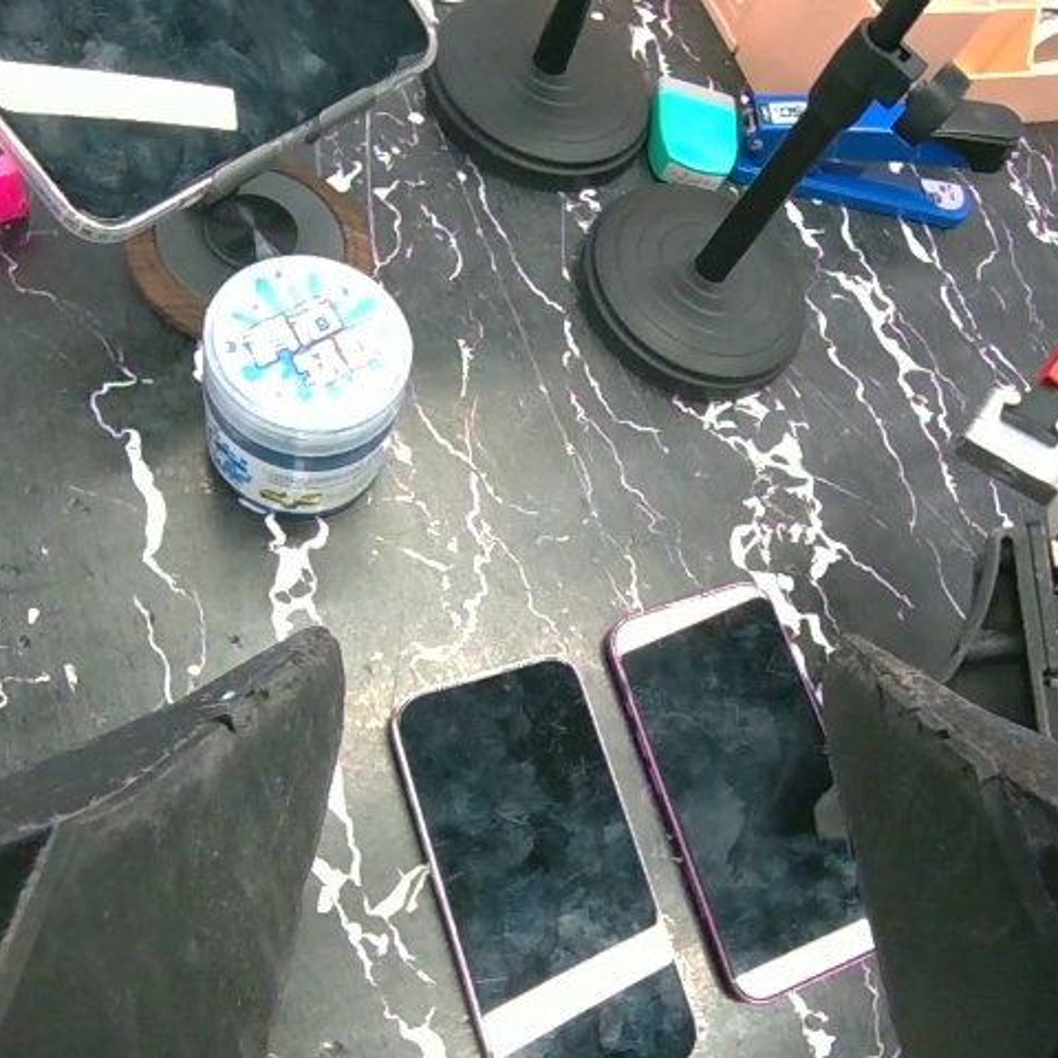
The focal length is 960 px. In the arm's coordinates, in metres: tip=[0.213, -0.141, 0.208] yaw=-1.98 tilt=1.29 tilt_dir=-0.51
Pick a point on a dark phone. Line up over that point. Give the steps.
Dark phone: pixel (538, 871)
Spot straight below the gripper: (389, 805)
Gap right in the picture ≈ 0.051 m
Gap up in the picture ≈ -0.020 m
Picture right, in the arm's axes = (cos(yaw), sin(yaw)) = (cos(-1.98), sin(-1.98)) = (-0.398, -0.917)
Picture up, in the arm's axes = (-sin(yaw), cos(yaw)) = (0.917, -0.398)
Move = gap right × picture right + gap up × picture up = 0.051 × (-0.398, -0.917) + (-0.020) × (0.917, -0.398) = (-0.039, -0.039) m
Target = tip + move = (0.213, -0.141) + (-0.039, -0.039) = (0.174, -0.180) m
Length of the move = √((-0.039)² + (-0.039)²) = 0.055 m
Lined up already (within 0.02 m)? 0.055 ≥ 0.02, so no
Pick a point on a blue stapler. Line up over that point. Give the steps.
Blue stapler: pixel (856, 181)
Spot straight below the gripper: (389, 805)
Gap right in the picture ≈ 0.219 m
Gap up in the picture ≈ 0.335 m
Picture right, in the arm's axes = (cos(yaw), sin(yaw)) = (cos(-1.98), sin(-1.98)) = (-0.398, -0.917)
Picture up, in the arm's axes = (-sin(yaw), cos(yaw)) = (0.917, -0.398)
Move = gap right × picture right + gap up × picture up = 0.219 × (-0.398, -0.917) + 0.335 × (0.917, -0.398) = (0.220, -0.334) m
Target = tip + move = (0.213, -0.141) + (0.220, -0.334) = (0.433, -0.475) m
Length of the move = √(0.220² + (-0.334)²) = 0.400 m
Lined up already (within 0.02 m)? 0.400 ≥ 0.02, so no
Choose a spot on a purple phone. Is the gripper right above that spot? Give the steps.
Purple phone: pixel (706, 662)
Spot straight below the gripper: (389, 805)
Gap right in the picture ≈ 0.117 m
Gap up in the picture ≈ 0.059 m
Picture right, in the arm's axes = (cos(yaw), sin(yaw)) = (cos(-1.98), sin(-1.98)) = (-0.398, -0.917)
Picture up, in the arm's axes = (-sin(yaw), cos(yaw)) = (0.917, -0.398)
Move = gap right × picture right + gap up × picture up = 0.117 × (-0.398, -0.917) + 0.059 × (0.917, -0.398) = (0.008, -0.131) m
Target = tip + move = (0.213, -0.141) + (0.008, -0.131) = (0.221, -0.272) m
Length of the move = √(0.008² + (-0.131)²) = 0.131 m
Lined up (within 0.02 m)? 0.131 ≥ 0.02, so no
